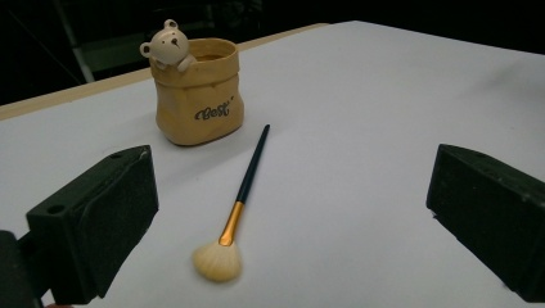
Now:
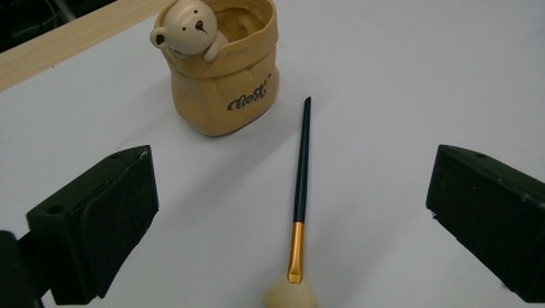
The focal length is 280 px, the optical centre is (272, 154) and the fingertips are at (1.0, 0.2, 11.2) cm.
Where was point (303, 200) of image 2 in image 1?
[248, 187]
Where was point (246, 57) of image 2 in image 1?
[210, 75]
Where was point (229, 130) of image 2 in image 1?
[197, 141]
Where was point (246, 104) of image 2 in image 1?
[211, 117]
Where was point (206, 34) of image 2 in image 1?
[179, 48]
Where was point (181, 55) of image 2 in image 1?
[162, 66]
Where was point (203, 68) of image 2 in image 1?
[177, 79]
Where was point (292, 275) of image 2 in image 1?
[223, 239]
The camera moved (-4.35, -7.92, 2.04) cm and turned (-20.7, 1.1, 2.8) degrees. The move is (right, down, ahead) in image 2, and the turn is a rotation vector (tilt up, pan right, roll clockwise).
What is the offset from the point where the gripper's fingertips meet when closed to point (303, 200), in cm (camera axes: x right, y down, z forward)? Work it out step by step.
In image 1: (248, 187)
Lens distortion: small
With the camera's turn undone = (248, 187) rotated by (20.7, -1.1, -2.8) degrees = (241, 86)
Parallax in y = 86 − 200 = -114 px
Pixels from centre = 86 − 154 = -68 px
Depth = (focal length × move down − pixels from centre × move ahead) ÷ parallax = (280 × (-7.92) − (-68) × 2.04) ÷ (-114) = (-2217.6 − (-138.72)) ÷ (-114) = -2078.88 ÷ (-114) = 18.2 cm
Right of the camera = (x − centre x) × depth ÷ focal length = (303 − 272) × 18.2 ÷ 280 = 2.0 cm
Down from the camera = (y − centre y) × depth ÷ focal length = (200 − 154) × 18.2 ÷ 280 = 3.0 cm
From the fingertips = (right, down, depth) − fingertips = (2.0, 3.0, 18.2) − (1.0, 0.2, 11.2) = (1.0, 2.8, 7.0) cm
Between the fingers? no
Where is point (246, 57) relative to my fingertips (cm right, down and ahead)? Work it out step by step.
In image 1: (210, 75)
Lens distortion: small
With the camera's turn undone = (210, 75) rotated by (20.7, -1.1, -2.8) degrees = (184, -49)
Parallax in y = -49 − 57 = -106 px
Pixels from centre = -49 − 154 = -203 px
Depth = (focal length × move down − pixels from centre × move ahead) ÷ parallax = (280 × (-7.92) − (-203) × 2.04) ÷ (-106) = (-2217.6 − (-414.12)) ÷ (-106) = -1803.48 ÷ (-106) = 17.0 cm
Right of the camera = (x − centre x) × depth ÷ focal length = (246 − 272) × 17.0 ÷ 280 = -1.6 cm
Down from the camera = (y − centre y) × depth ÷ focal length = (57 − 154) × 17.0 ÷ 280 = -5.9 cm
From the fingertips = (right, down, depth) − fingertips = (-1.6, -5.9, 17.0) − (1.0, 0.2, 11.2) = (-2.6, -6.1, 5.8) cm
Between the fingers? no
